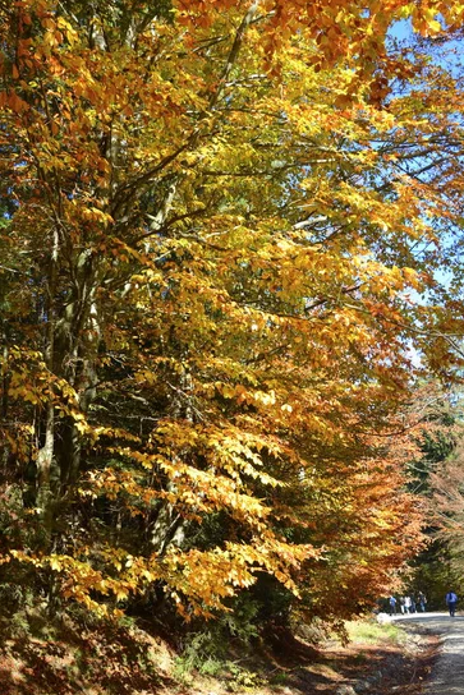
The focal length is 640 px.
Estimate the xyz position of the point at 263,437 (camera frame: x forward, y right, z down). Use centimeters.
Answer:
(856, 42, 120)

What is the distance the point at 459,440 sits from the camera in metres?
30.0

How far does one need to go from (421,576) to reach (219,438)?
41.5 m

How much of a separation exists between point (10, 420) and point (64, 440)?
1019mm

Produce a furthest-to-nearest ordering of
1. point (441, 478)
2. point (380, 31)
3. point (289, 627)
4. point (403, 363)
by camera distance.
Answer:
point (441, 478) → point (289, 627) → point (403, 363) → point (380, 31)

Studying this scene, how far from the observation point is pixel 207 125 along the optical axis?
6721mm

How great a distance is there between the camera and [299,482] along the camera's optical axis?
37.8 feet

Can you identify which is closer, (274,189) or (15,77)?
(15,77)

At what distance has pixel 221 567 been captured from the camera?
7.14 m

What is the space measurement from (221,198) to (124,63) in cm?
487

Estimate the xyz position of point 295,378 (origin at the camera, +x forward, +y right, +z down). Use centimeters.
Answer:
(982, 98, 48)

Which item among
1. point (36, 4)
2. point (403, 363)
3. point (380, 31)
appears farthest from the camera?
point (403, 363)

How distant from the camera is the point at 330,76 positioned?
884 centimetres

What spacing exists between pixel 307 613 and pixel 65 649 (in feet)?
21.6

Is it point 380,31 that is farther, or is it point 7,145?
point 7,145

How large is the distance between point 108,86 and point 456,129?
7.14 meters

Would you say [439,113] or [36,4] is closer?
[36,4]

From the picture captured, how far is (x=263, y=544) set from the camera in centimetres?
814

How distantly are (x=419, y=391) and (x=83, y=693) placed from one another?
453 inches

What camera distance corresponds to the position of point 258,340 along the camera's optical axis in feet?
30.9

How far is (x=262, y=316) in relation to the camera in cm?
728

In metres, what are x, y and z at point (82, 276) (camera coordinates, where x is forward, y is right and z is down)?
(8.36, -1.96, -0.93)

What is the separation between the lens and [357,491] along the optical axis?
1358 centimetres
